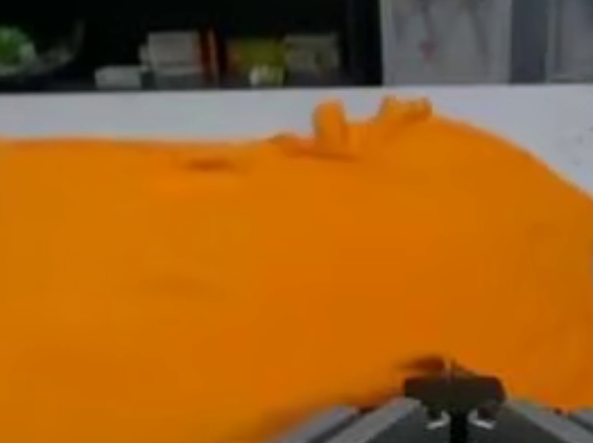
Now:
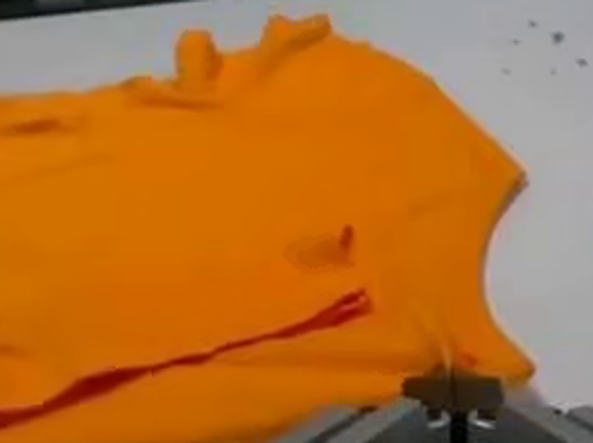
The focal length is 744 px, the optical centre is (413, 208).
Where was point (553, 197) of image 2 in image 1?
out of view
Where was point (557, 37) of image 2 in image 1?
out of view
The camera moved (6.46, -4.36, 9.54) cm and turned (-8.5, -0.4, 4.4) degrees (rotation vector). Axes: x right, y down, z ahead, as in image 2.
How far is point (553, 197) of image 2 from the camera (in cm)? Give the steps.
Match in image 1: out of view, so can't triangulate
Depth ≈ 35.8 cm
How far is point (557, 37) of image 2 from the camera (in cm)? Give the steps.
Match in image 1: out of view, so can't triangulate
Depth ≈ 50.9 cm
